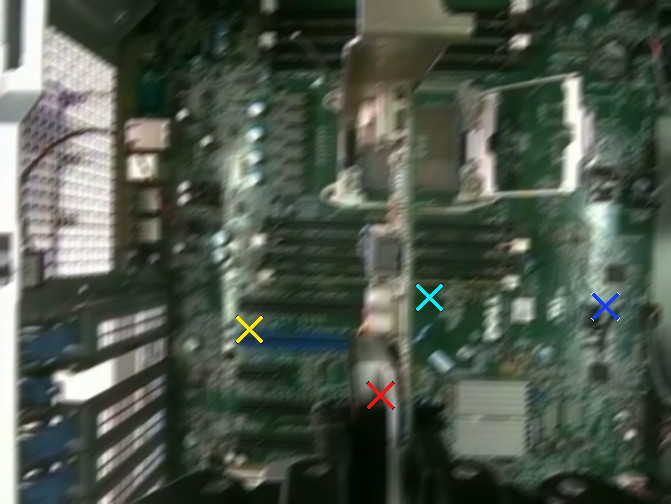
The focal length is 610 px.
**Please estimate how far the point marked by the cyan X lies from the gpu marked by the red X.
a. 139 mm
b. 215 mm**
b

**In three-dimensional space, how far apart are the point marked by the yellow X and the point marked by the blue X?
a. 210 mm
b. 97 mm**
a

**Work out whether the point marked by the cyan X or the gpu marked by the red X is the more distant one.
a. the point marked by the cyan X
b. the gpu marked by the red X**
a

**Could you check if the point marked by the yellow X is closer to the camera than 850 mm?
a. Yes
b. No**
a

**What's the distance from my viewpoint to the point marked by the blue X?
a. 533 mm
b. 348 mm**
b

